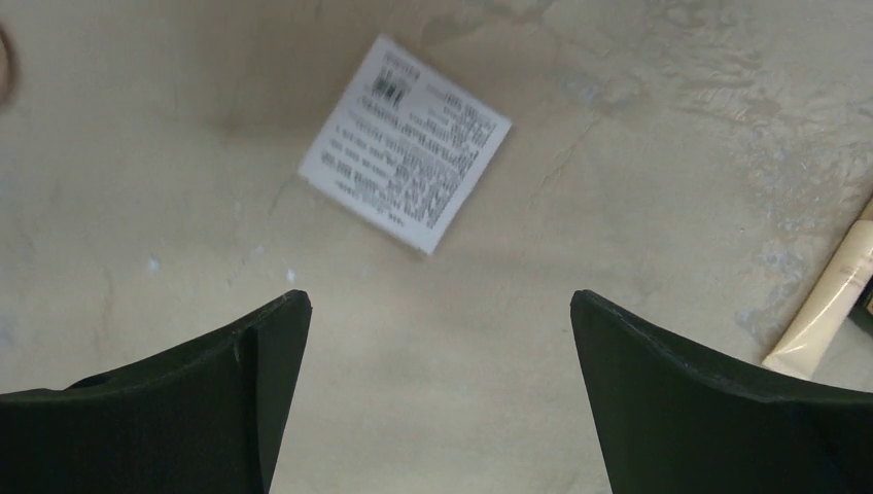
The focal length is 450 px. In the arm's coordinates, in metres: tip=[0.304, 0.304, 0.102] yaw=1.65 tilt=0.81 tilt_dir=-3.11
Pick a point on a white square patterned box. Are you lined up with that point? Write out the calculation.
White square patterned box: at (406, 144)
Spot straight below the gripper: (433, 267)
Gap right in the image ≈ -0.014 m
Gap up in the image ≈ 0.064 m
Image right, in the arm's axes = (cos(yaw), sin(yaw)) = (cos(1.65), sin(1.65)) = (-0.079, 0.997)
Image up, in the arm's axes = (-sin(yaw), cos(yaw)) = (-0.997, -0.079)
Move = gap right × image right + gap up × image up = -0.014 × (-0.079, 0.997) + 0.064 × (-0.997, -0.079) = (-0.063, -0.019) m
Goal = tip + move = (0.304, 0.304) + (-0.063, -0.019) = (0.241, 0.285) m
Distance to move = √((-0.063)² + (-0.019)²) = 0.066 m
Lined up (within 0.02 m)? 0.066 ≥ 0.02, so no
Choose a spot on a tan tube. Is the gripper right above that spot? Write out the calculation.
Tan tube: at (829, 309)
Spot straight below the gripper: (433, 267)
Gap right in the image ≈ 0.221 m
Gap up in the image ≈ -0.024 m
Image right, in the arm's axes = (cos(yaw), sin(yaw)) = (cos(1.65), sin(1.65)) = (-0.079, 0.997)
Image up, in the arm's axes = (-sin(yaw), cos(yaw)) = (-0.997, -0.079)
Move = gap right × image right + gap up × image up = 0.221 × (-0.079, 0.997) + (-0.024) × (-0.997, -0.079) = (0.006, 0.222) m
Goal = tip + move = (0.304, 0.304) + (0.006, 0.222) = (0.310, 0.526) m
Distance to move = √(0.006² + 0.222²) = 0.222 m
Lined up (within 0.02 m)? 0.222 ≥ 0.02, so no
